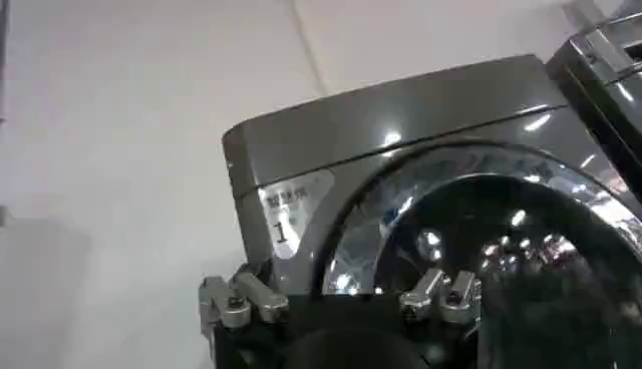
<question>Can you tell if the surface at column 255, row 192 is more than 0.2 meters away from the camera? True or false?</question>
<answer>true</answer>
<question>What is the distance between the camera and the surface at column 143, row 289, in m?</question>
<answer>1.151 meters</answer>
<question>How far does the camera sit from the surface at column 295, row 172, in m?</question>
<answer>0.553 meters</answer>
